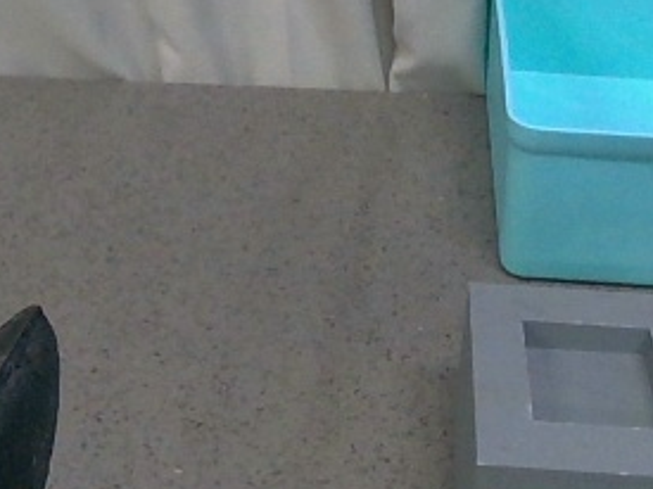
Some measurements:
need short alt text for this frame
Turquoise bin and grey recessed block on a speckled surface
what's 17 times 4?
17 times 4 is 68.
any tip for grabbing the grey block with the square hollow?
Grip it by opposite outer sides
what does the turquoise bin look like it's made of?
Plastic, by the look of it
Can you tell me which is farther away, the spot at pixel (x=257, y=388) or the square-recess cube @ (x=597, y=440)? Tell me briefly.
It would be the spot at pixel (x=257, y=388).
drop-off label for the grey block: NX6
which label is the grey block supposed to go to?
The grey block goes to NX6.
